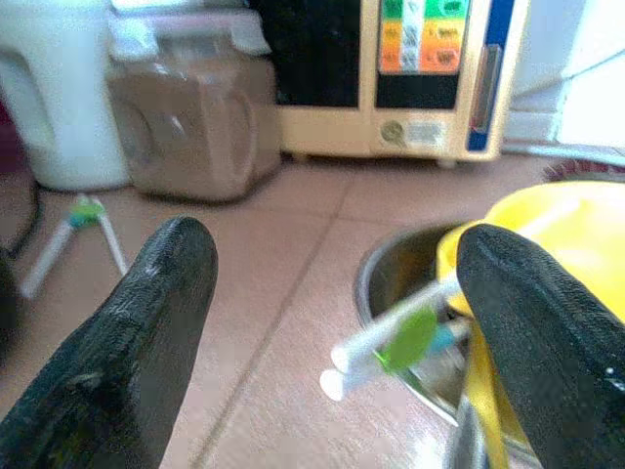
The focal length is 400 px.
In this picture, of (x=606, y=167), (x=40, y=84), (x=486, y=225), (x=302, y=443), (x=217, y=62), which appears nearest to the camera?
(x=486, y=225)

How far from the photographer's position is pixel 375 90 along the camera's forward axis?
0.36 m

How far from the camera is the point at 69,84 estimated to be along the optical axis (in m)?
0.32

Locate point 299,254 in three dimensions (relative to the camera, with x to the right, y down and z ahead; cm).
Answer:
(-1.2, 1.3, 27.4)

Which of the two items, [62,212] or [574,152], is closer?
[62,212]

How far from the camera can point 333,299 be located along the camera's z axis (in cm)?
23.1

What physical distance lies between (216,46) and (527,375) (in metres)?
0.30

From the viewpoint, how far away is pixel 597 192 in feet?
0.64

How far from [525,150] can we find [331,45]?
0.835 ft

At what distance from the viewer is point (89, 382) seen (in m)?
0.06

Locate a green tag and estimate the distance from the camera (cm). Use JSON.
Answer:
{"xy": [409, 339], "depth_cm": 13.5}

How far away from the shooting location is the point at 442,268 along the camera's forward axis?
161mm

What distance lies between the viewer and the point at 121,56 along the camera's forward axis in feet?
0.96

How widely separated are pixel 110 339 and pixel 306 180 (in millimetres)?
334

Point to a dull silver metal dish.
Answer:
(395,292)

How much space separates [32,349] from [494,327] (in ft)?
0.72

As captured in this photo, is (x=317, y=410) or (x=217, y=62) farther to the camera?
(x=217, y=62)

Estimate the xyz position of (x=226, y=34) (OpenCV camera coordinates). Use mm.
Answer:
(-68, -152, 296)

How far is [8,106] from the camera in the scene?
1.147 ft
